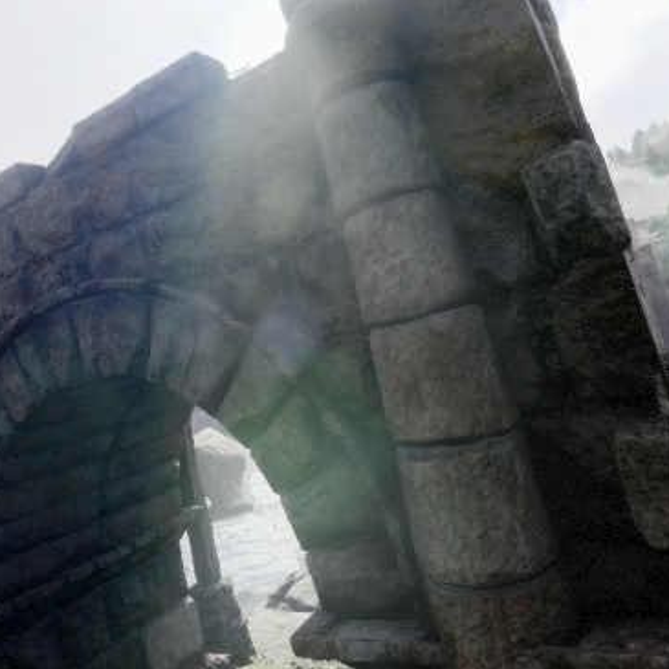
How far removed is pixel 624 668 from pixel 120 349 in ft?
11.4

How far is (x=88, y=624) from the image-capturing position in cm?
630

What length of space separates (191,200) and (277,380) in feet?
4.59

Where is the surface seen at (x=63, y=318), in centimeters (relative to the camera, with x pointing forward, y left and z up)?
(465, 223, 15)

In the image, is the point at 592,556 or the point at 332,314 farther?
the point at 332,314

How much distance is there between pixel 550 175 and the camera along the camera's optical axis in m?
2.86

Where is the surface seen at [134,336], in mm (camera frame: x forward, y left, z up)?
(4289, 1497, 0)

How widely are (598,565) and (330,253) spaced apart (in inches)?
80.7

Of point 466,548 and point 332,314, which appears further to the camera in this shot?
point 332,314

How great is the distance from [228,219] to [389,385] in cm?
161

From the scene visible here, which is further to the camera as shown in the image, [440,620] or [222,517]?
[222,517]

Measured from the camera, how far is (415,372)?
3.00m

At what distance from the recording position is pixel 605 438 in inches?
117

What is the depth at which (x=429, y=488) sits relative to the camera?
119 inches

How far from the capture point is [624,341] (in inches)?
111

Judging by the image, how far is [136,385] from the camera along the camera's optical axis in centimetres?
587

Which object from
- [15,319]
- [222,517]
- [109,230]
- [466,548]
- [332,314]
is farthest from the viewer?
[222,517]

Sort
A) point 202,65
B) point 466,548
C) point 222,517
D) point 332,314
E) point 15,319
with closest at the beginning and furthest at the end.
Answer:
point 466,548, point 332,314, point 202,65, point 15,319, point 222,517

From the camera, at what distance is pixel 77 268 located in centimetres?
457

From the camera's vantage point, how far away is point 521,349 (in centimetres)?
309

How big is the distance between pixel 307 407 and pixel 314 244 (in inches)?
39.2

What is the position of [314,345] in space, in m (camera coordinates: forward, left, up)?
(3.63, 0.13, -0.05)

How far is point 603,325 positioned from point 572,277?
263 millimetres
